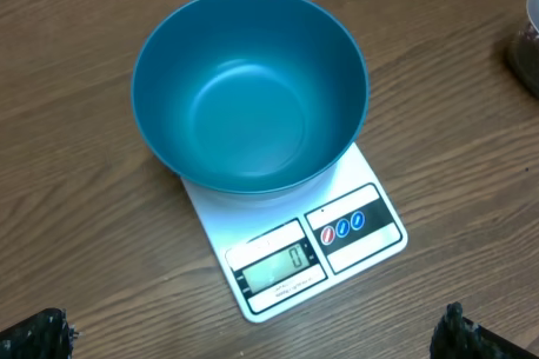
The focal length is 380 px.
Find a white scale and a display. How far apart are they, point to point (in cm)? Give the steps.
White scale: at (298, 237), depth: about 31.9 cm
Display: at (285, 261), depth: about 31.4 cm
Gap in the image plane: about 2.3 cm
Depth gap = 31.9 - 31.4 = 0.5 cm
Distance = sqrt(gap in the image plane^2 + depth gap^2) = sqrt(2.3^2 + 0.5^2) = 2.4 cm
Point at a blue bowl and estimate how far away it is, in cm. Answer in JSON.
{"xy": [251, 88], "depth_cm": 33.8}
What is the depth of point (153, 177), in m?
0.36
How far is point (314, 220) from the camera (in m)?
0.32
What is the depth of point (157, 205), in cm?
34.9
